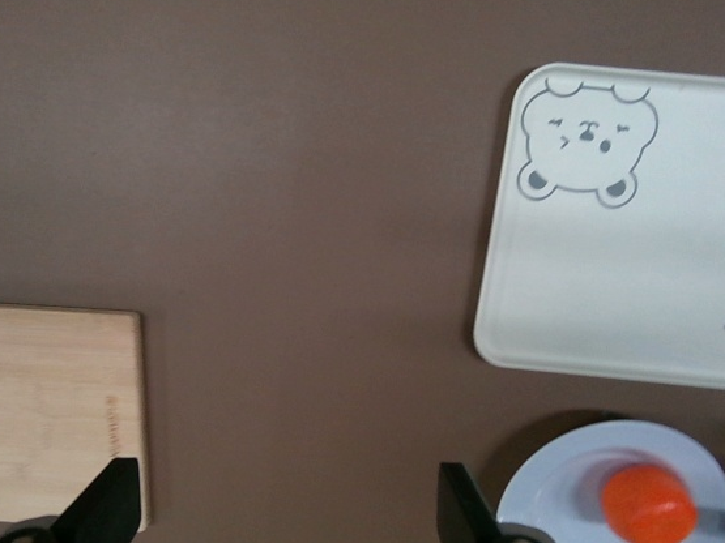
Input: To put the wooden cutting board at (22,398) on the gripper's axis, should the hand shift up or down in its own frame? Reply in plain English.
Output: In the gripper frame, pointing straight at the wooden cutting board at (22,398) requires the gripper to move down.
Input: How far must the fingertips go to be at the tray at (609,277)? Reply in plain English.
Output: The fingertips are 41.2 cm from the tray at (609,277).
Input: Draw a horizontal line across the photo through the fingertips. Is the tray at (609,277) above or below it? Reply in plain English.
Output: In the photo, the tray at (609,277) is above the fingertips.
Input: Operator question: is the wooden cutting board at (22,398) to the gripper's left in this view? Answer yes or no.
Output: Yes
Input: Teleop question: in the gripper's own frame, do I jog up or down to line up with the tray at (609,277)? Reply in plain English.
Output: In the gripper frame, pointing straight at the tray at (609,277) requires the gripper to move up.
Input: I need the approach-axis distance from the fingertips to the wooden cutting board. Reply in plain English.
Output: Around 33.2 cm to go.
